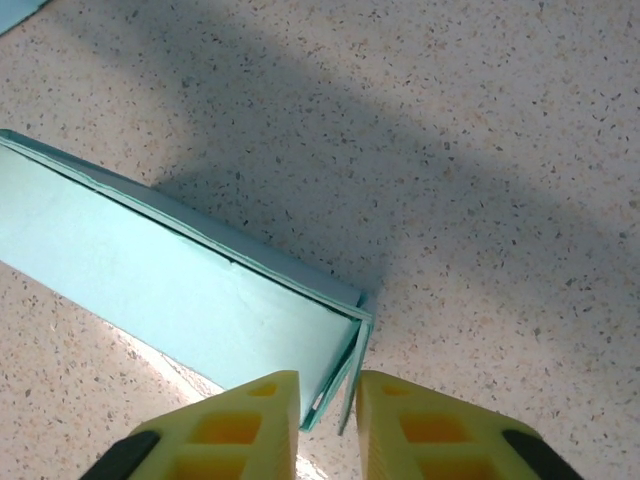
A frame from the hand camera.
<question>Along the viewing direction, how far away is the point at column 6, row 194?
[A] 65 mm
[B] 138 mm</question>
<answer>B</answer>
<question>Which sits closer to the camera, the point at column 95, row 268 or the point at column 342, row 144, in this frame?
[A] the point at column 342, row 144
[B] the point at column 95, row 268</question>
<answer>B</answer>
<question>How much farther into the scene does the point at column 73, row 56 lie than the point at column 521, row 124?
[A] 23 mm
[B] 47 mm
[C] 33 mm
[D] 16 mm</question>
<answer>B</answer>
